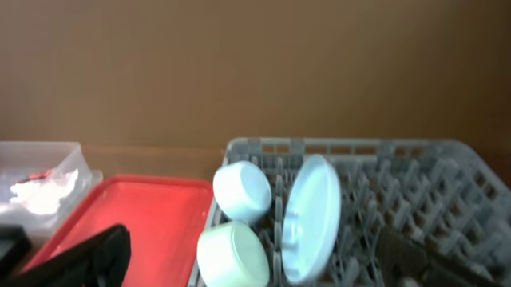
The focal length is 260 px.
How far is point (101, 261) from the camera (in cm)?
7.7
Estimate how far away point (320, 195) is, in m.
0.392
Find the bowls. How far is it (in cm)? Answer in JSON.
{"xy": [242, 191], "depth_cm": 43.1}
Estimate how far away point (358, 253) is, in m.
0.436
